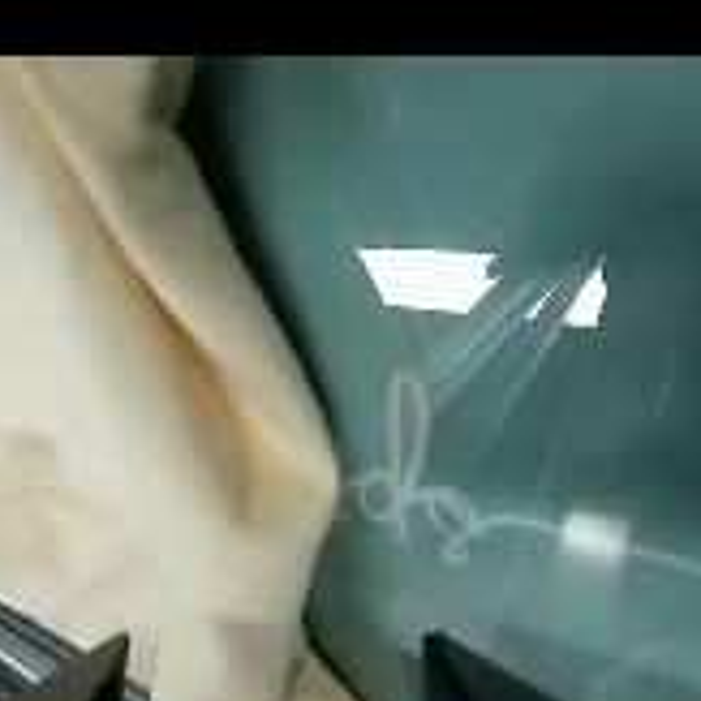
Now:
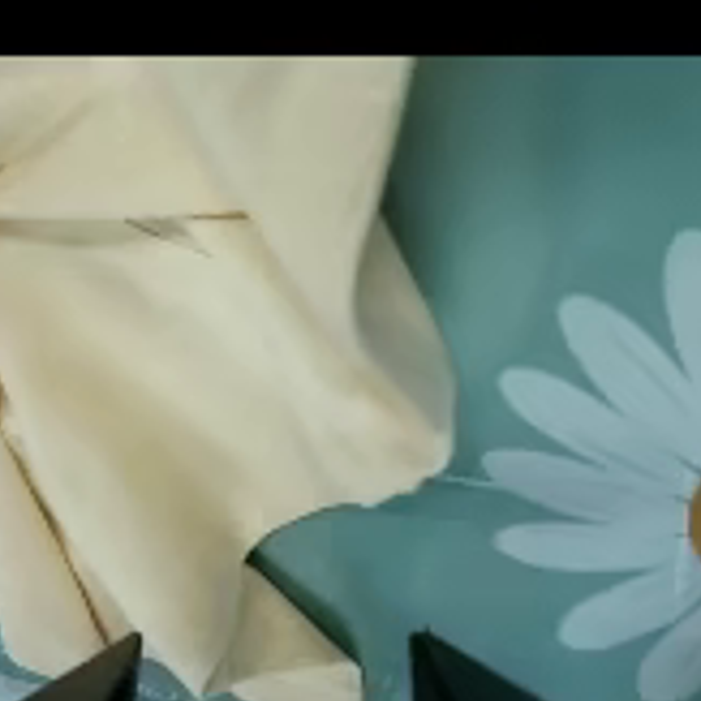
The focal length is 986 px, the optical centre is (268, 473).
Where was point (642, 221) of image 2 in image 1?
out of view
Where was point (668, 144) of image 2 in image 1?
out of view
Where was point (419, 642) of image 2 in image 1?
on the gripper
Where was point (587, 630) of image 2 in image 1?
out of view
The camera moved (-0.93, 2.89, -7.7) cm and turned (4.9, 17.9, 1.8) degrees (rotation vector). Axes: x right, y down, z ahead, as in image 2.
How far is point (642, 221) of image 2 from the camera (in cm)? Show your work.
Match in image 1: out of view, so can't triangulate
Depth ≈ 16.6 cm
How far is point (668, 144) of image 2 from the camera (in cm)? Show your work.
Match in image 1: out of view, so can't triangulate
Depth ≈ 15.7 cm
